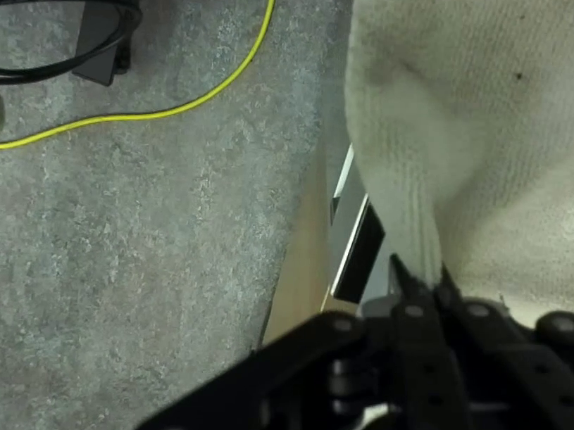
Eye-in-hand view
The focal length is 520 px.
From where the camera sits, does the floor at (132, 213) lie nearer than point (65, 426)? Answer yes or no.
yes
I'd like the distance from the camera to point (483, 331). Roughly is fine.
about 12 centimeters
So is point (77, 291) further from the camera than 160 centimeters, would you say? Answer yes or no.
no
How far is it from the floor at (132, 213) over to point (158, 253)? Roughly is fine.
about 10 centimeters
Distance of point (145, 355) from the lens? Roughly is fine.
about 117 centimeters
